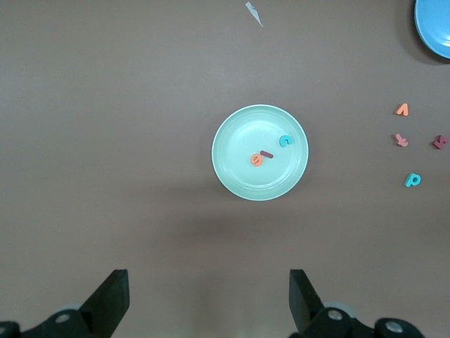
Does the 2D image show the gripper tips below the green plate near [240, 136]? Yes.
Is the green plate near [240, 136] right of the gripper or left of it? That's right.
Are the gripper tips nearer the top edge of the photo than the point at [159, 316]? Yes.
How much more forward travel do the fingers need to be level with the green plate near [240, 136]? 41.9 centimetres more.
